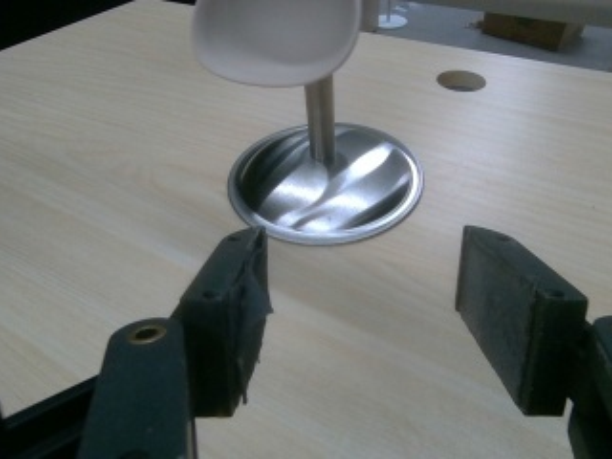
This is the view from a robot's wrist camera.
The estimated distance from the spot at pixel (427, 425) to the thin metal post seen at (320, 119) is 7.8 inches.
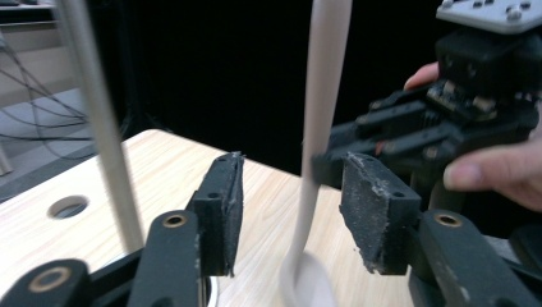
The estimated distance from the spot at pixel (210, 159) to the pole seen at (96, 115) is 14.7 inches.
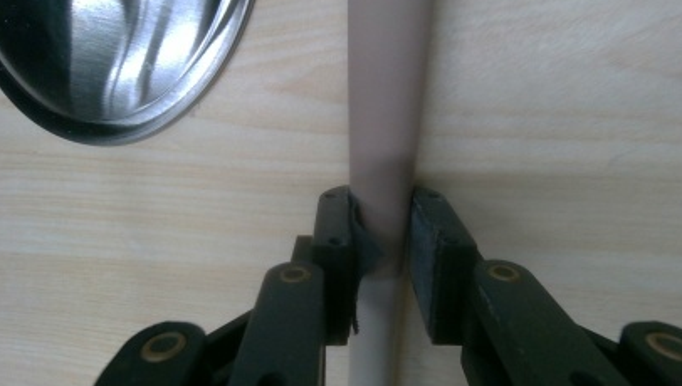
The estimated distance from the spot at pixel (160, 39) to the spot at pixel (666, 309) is 7.3 inches.
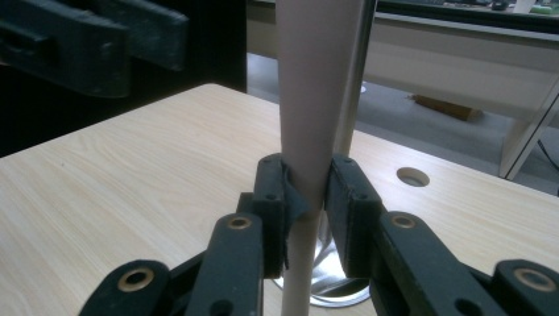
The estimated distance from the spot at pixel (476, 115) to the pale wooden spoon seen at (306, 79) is 96.8 inches.
